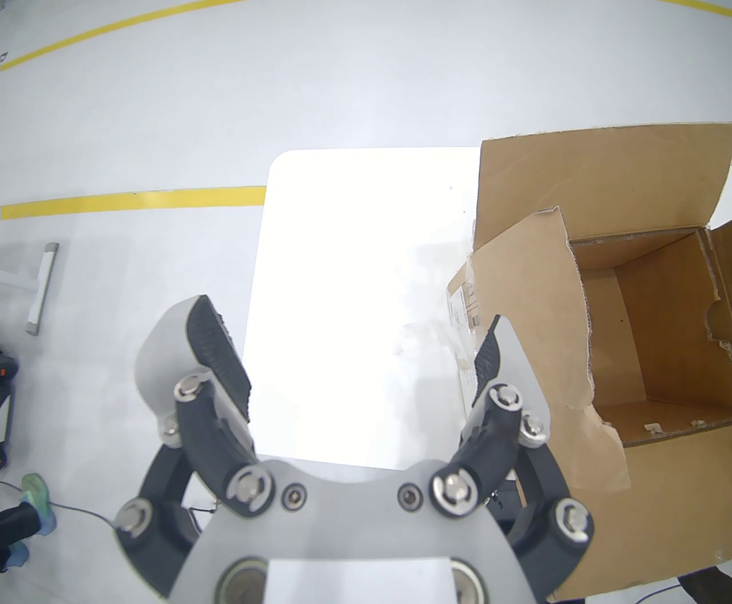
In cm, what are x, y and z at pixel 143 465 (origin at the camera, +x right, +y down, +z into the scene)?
(-87.8, 66.6, 107.4)

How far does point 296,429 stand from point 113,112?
2092 millimetres

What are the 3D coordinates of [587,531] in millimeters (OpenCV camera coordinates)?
(57, 56, 61)

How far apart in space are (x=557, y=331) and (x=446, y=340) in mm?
268

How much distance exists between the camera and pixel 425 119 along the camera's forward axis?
122.4 cm

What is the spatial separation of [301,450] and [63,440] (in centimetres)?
145.2

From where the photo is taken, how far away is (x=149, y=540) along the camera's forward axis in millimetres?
61

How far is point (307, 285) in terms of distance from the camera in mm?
508

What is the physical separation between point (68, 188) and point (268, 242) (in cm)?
171.3

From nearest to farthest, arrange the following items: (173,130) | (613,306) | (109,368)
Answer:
(613,306) < (109,368) < (173,130)

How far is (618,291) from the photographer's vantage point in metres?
0.444

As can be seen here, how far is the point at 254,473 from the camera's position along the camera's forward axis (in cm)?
6.2

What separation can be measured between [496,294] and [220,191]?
137.1cm

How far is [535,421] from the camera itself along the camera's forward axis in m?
0.081

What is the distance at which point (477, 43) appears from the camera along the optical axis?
1287mm

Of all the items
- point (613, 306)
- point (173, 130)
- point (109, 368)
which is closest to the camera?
point (613, 306)

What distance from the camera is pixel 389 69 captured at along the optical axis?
4.262ft

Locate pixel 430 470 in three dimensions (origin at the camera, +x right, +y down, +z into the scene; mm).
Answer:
(18, 39, 63)

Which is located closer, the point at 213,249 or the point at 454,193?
the point at 454,193

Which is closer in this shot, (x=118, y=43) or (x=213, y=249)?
(x=213, y=249)

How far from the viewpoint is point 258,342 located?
1.627ft

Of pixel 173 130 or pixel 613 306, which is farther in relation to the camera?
pixel 173 130

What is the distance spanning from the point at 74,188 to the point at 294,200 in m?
1.682
